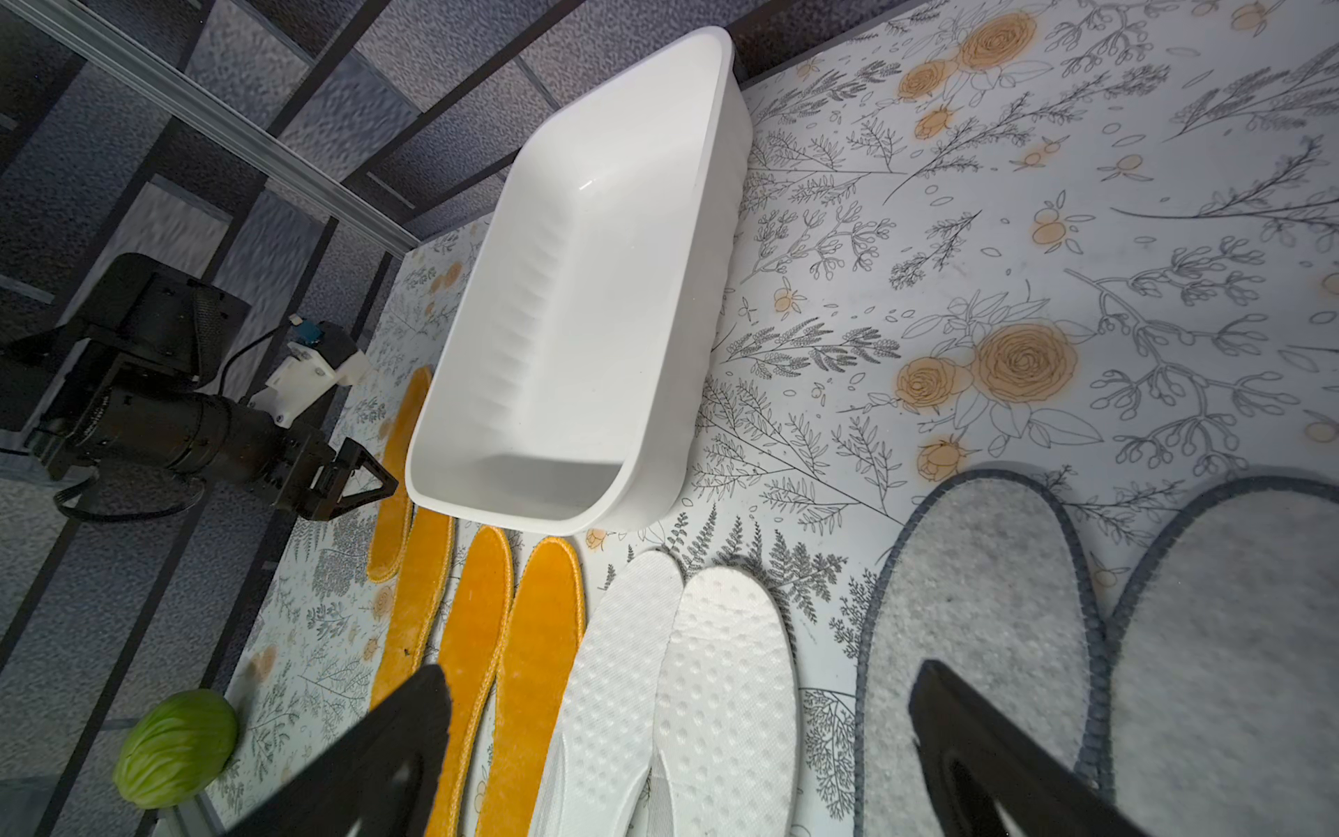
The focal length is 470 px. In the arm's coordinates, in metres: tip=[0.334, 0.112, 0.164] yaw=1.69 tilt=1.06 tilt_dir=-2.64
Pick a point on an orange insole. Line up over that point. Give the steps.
Orange insole: at (546, 623)
Going straight down, the gripper lands at: (864, 687)
Error right in the picture ≈ -0.204 m
Error up in the picture ≈ 0.034 m
Picture right, in the arm's axes = (cos(yaw), sin(yaw)) = (cos(1.69), sin(1.69)) = (-0.119, 0.993)
Picture up, in the arm's axes = (-sin(yaw), cos(yaw)) = (-0.993, -0.119)
Move = error right · picture right + error up · picture up = -0.204 · (-0.119, 0.993) + 0.034 · (-0.993, -0.119) = (-0.009, -0.207) m
Target = tip + move = (0.334, 0.112) + (-0.009, -0.207) = (0.325, -0.095) m
Length of the move = √((-0.009)² + (-0.207)²) = 0.207 m
Lined up to begin with (within 0.02 m)? 0.207 ≥ 0.02, so no
